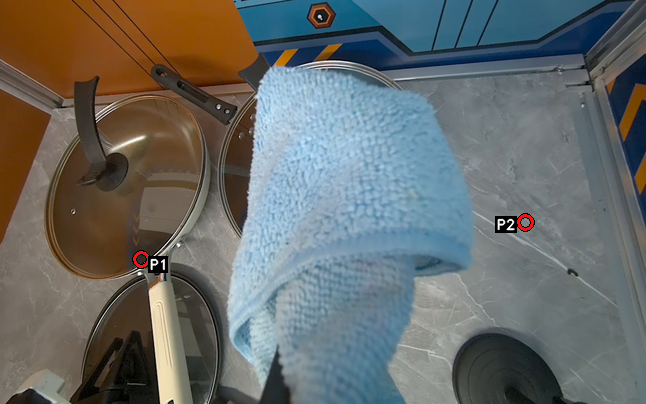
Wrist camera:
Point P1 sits 41 centimetres from the camera.
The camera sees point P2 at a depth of 40 centimetres.
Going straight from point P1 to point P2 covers 59 centimetres.
